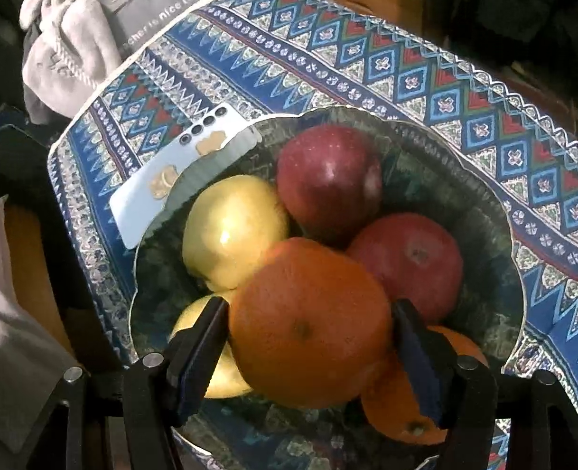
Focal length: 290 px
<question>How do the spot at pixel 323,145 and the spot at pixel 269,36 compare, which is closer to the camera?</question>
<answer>the spot at pixel 323,145</answer>
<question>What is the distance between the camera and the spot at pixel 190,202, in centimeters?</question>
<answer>roughly 21.9 cm</answer>
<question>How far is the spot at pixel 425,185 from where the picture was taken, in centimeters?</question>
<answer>roughly 17.9 cm</answer>
